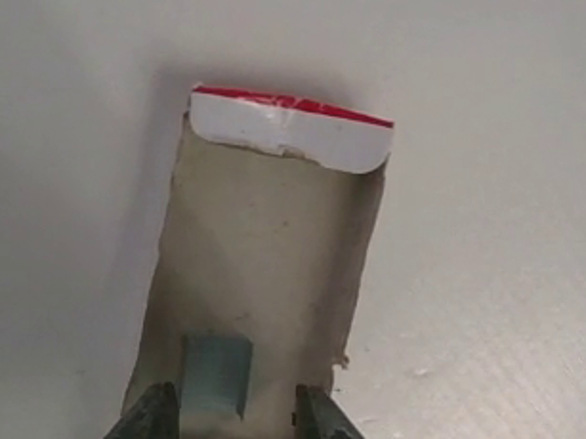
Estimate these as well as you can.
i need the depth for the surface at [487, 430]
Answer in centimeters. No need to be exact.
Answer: 17 cm
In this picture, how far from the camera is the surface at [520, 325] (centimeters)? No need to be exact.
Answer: 17 cm
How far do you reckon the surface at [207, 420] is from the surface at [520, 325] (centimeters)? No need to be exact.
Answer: 7 cm
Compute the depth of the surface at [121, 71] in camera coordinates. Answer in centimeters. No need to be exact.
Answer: 15 cm
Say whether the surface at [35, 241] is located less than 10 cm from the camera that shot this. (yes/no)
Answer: no
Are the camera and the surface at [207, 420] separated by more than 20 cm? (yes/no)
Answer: no
